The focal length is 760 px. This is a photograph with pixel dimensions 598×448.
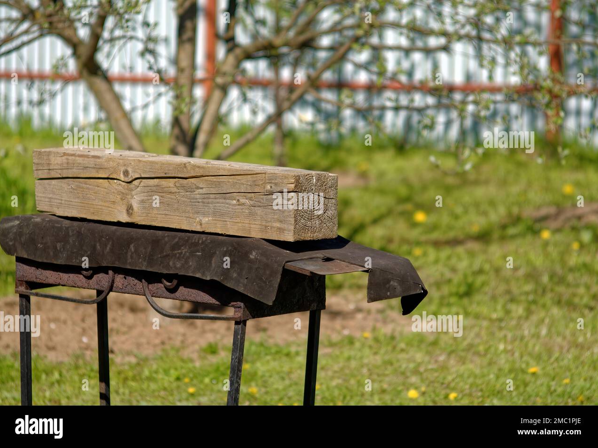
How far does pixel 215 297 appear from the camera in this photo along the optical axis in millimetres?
2935

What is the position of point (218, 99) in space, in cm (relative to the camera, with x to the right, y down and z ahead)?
(-60, -92, 565)

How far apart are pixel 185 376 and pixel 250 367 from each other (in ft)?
1.42

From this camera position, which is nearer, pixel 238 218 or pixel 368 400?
pixel 238 218

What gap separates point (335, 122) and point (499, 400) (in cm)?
238

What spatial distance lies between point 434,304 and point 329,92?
4335mm

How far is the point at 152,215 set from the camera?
307 cm

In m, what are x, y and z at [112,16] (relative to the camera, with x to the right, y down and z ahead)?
(-1.30, -1.44, 5.31)

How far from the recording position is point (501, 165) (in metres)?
8.78

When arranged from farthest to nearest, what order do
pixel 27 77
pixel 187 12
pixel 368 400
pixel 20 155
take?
1. pixel 27 77
2. pixel 20 155
3. pixel 187 12
4. pixel 368 400

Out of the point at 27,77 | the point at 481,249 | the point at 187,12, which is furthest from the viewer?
the point at 27,77

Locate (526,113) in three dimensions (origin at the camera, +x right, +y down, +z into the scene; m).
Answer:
(2.74, -1.34, 9.22)

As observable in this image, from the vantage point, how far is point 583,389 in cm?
452

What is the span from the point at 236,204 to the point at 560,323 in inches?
138

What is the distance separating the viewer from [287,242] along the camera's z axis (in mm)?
2986

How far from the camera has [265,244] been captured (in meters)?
2.84

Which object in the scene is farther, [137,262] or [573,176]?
[573,176]

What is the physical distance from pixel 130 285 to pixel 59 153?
0.70 meters

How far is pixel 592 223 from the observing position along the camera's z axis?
23.4 ft

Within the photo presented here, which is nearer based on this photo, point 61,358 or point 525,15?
point 61,358

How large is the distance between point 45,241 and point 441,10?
3752mm

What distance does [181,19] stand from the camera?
220 inches

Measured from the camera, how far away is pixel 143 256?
3.00 m
